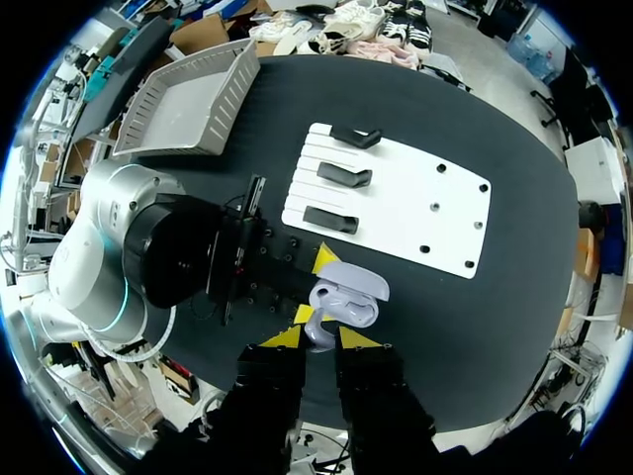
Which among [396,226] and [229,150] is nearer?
[396,226]

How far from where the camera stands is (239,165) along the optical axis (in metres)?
0.300

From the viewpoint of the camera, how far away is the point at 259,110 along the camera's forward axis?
0.960ft

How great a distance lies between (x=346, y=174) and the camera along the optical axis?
0.248m

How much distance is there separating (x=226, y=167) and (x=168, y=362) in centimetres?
173.7

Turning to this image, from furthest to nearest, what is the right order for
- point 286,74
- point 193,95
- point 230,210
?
1. point 193,95
2. point 286,74
3. point 230,210

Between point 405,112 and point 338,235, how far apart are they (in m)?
0.228

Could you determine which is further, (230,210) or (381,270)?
(381,270)

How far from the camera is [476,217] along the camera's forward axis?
0.248 meters

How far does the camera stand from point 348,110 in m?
0.273

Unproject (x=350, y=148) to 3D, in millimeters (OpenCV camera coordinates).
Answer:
(42, -140, 268)

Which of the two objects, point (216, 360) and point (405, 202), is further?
point (216, 360)

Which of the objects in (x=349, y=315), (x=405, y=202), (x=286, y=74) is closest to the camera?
(x=349, y=315)

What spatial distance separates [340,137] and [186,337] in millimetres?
453

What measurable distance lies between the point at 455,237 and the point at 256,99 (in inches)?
15.73

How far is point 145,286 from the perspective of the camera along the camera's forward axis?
0.290 feet

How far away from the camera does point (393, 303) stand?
27.8 centimetres

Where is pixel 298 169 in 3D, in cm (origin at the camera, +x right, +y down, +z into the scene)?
(-3.2, -11.1, 27.9)

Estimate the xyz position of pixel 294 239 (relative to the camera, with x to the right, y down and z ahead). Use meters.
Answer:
(-0.019, -0.006, 0.147)

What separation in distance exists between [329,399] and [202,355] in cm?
26.0

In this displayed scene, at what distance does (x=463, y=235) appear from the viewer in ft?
0.827

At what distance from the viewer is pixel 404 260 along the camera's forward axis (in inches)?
10.78

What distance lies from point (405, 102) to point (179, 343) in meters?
0.628
